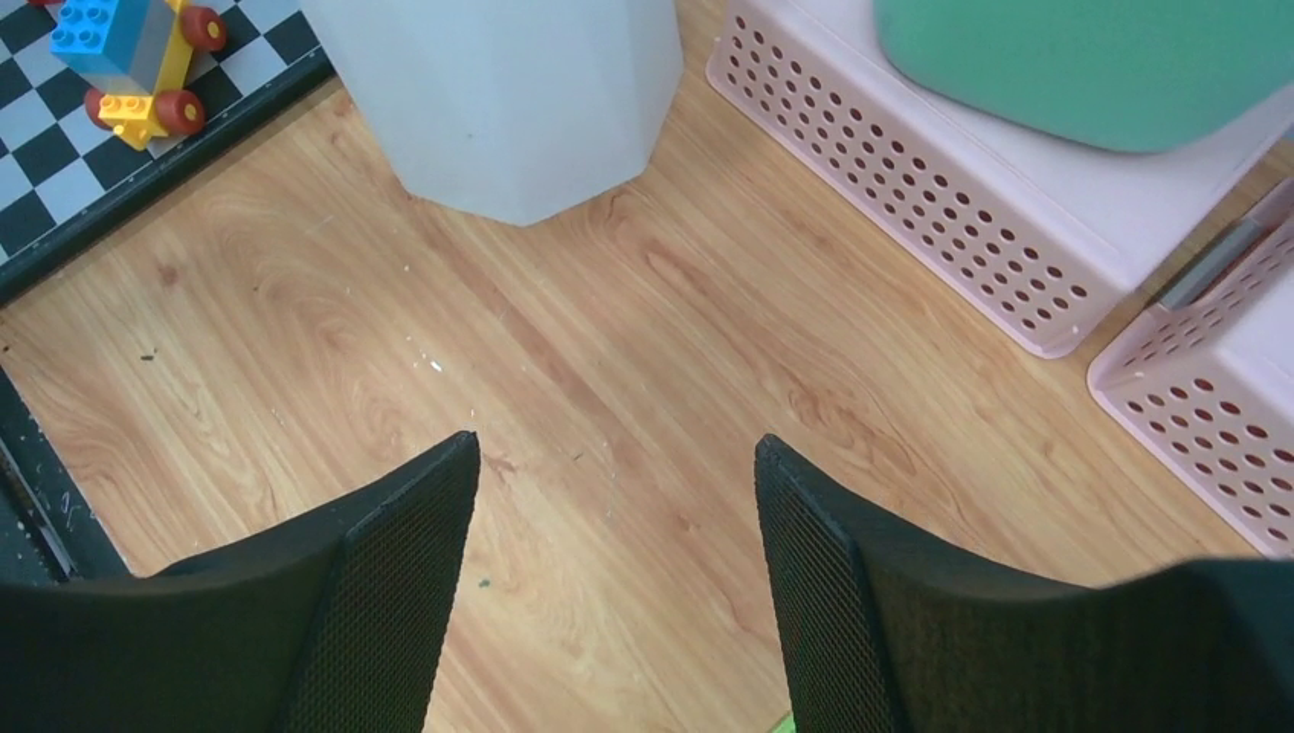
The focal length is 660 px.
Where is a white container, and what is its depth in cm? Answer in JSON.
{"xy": [515, 92], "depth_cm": 32.2}
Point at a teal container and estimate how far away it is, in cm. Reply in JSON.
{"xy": [1125, 75], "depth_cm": 27.2}
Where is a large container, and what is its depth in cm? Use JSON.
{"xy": [1044, 220], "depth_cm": 31.8}
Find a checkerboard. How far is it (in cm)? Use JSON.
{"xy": [78, 182], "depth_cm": 42.8}
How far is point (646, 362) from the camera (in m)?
0.396
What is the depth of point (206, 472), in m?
0.394
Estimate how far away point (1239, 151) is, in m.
0.319
